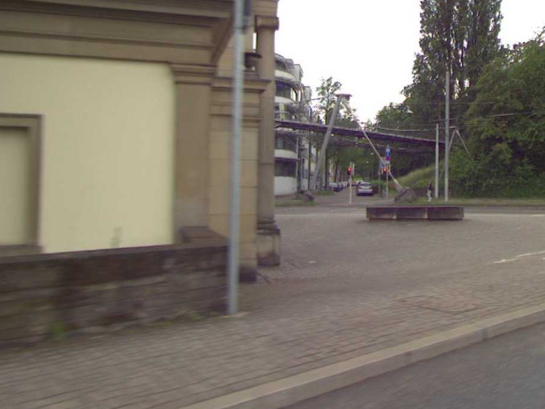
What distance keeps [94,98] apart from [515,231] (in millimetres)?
13865

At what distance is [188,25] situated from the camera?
317 inches

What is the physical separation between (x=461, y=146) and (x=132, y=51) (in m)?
53.0

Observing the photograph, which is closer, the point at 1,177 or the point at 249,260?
the point at 1,177

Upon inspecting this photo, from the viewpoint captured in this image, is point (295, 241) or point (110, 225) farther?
point (295, 241)

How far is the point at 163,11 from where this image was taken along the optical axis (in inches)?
311

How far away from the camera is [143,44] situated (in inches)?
313

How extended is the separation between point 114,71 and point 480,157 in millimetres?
50107

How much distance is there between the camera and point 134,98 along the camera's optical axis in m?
8.05

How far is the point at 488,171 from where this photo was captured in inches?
1991

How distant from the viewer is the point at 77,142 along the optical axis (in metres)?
7.91

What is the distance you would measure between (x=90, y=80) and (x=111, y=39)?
577 mm

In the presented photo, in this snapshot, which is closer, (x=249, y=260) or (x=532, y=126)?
(x=249, y=260)

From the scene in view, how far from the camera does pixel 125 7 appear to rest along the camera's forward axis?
25.5 ft

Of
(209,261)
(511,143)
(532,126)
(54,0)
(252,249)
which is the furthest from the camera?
(511,143)

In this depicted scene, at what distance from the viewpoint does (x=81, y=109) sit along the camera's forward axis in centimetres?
790

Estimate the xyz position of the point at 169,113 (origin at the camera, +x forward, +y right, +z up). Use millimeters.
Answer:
(8141, -1377, 1197)

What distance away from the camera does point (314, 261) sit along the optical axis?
16982mm

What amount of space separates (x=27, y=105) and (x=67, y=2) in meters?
1.35

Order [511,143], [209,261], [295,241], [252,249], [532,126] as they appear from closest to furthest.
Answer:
1. [209,261]
2. [252,249]
3. [295,241]
4. [532,126]
5. [511,143]

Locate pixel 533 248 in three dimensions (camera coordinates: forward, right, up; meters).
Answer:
(12.05, 5.50, -0.91)

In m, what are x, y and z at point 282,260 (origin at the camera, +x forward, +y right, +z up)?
(17.70, 0.32, -1.57)

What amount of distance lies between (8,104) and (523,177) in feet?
156
